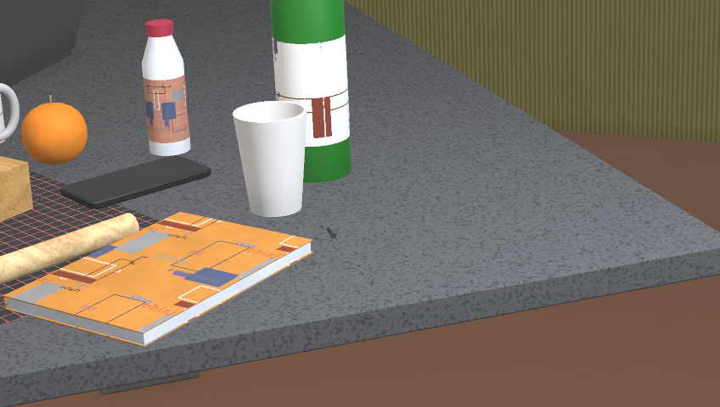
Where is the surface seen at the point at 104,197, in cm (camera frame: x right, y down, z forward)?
(-26.2, -0.7, 168.3)

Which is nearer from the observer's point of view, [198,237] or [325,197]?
[198,237]

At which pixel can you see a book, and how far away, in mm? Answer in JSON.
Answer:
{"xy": [158, 277], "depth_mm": 1457}

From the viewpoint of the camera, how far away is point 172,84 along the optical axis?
71.08 inches

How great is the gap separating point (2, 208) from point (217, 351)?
15.27 inches

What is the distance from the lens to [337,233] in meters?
1.579

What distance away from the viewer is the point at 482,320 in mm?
3550

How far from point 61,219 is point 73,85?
512mm

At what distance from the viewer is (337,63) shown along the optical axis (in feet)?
5.550

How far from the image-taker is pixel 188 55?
2246 millimetres

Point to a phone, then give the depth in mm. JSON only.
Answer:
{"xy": [135, 181], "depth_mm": 1724}

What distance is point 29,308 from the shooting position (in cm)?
142.2

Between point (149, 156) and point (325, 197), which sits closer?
point (325, 197)

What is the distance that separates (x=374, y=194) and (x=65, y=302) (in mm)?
389

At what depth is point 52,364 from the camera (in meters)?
1.329

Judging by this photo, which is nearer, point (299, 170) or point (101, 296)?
point (101, 296)

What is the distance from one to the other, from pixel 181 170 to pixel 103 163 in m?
0.114

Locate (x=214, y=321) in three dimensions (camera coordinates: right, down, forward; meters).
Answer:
(-0.124, 0.101, 1.394)

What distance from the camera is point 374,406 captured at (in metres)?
3.192
